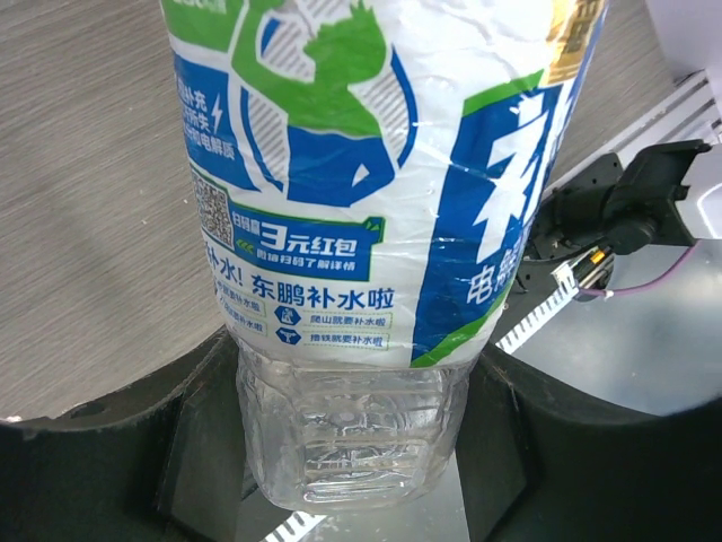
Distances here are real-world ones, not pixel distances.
Question: Report the point-to-point distance between pixel (591, 184) and pixel (205, 378).
Answer: Approximately 20.4 inches

Question: Which is further into the scene, pixel (378, 500) or pixel (480, 466)?
Answer: Pixel (378, 500)

Question: How far from pixel (378, 500) is pixel (68, 27)?
Answer: Approximately 14.8 inches

Question: Measure pixel (75, 206) to pixel (279, 364), straight line.
Answer: Approximately 12.1 inches

Question: So how far away from us is pixel (68, 27) in this picture?
Answer: Approximately 12.4 inches

Question: Which is nearer to the camera, would you say: pixel (75, 206) or pixel (279, 364)?
Answer: Pixel (279, 364)

